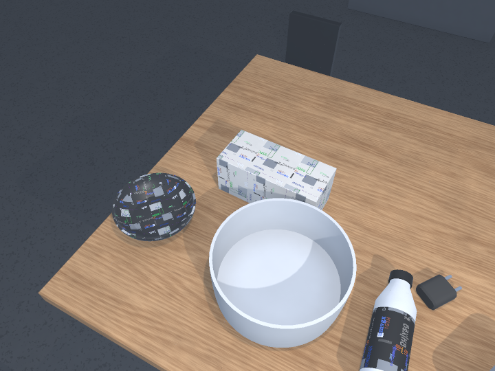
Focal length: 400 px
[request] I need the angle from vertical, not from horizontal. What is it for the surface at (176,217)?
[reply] 89 degrees
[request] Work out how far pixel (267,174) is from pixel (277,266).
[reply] 5.3 inches
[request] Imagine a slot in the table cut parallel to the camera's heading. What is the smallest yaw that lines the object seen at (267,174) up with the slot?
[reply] 60 degrees
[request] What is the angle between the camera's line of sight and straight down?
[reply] 40 degrees
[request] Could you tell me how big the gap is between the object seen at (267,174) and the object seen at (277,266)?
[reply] 0.3 inches
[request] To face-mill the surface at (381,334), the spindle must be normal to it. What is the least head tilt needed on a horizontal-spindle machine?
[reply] 56 degrees
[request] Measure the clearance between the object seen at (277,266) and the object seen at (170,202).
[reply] 2.5 inches
